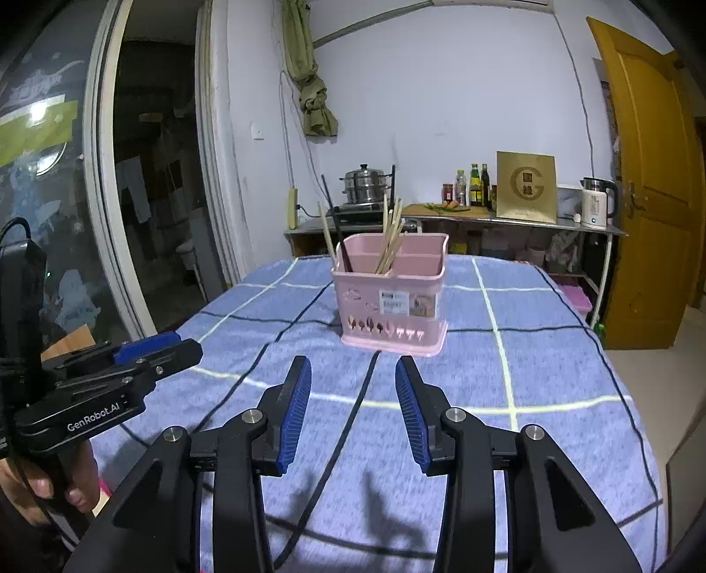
Who's closer to the camera, the spot at pixel (x=253, y=83) or the spot at pixel (x=190, y=94)?
the spot at pixel (x=253, y=83)
Check whether the distance from the camera to the spot at pixel (x=310, y=331) is below 8 inches.
nope
How big is the depth gap between the spot at pixel (x=190, y=158) and the spot at pixel (x=549, y=421) (inches)? Write numbers in words.
eighty inches
When you look at this picture and think about how far things are from the camera, which would you say is nearer, the spot at pixel (x=208, y=115) or the spot at pixel (x=501, y=116)?
the spot at pixel (x=208, y=115)
how far apart the spot at pixel (x=310, y=331) and the spot at pixel (x=501, y=116)
(in inches) Write numbers in words.
sixty-five inches
